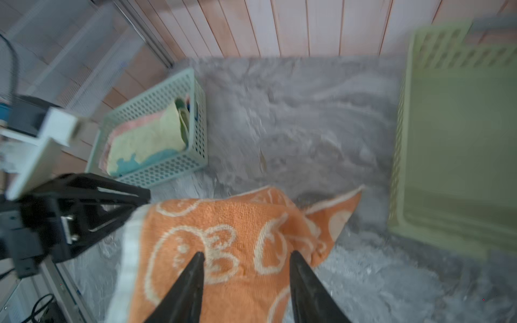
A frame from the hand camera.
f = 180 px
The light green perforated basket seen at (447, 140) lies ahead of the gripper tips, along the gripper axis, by 7 in.
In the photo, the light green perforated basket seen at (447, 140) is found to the right of the gripper.
